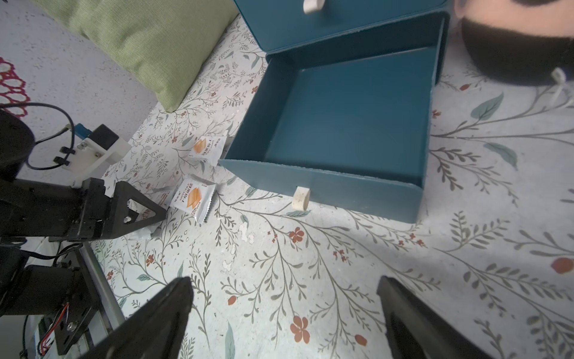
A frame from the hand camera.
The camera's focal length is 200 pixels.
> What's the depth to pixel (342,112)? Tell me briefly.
Maybe 25.2 cm.
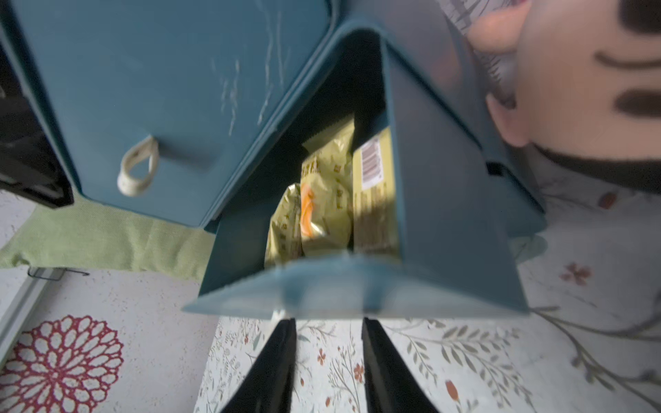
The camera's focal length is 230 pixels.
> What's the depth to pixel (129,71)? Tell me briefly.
Maybe 7.3 cm.
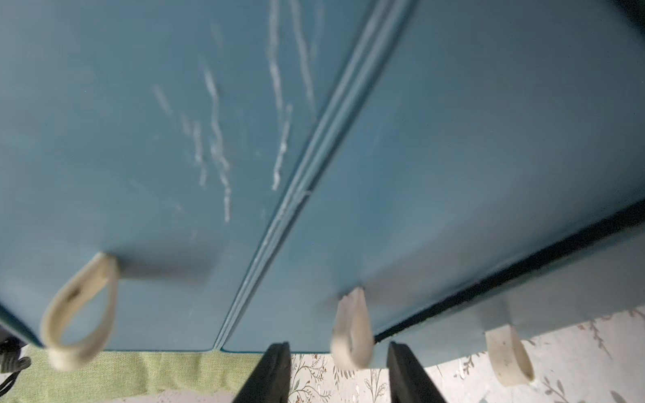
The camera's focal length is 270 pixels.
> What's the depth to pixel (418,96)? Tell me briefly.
Maybe 3.9 cm.
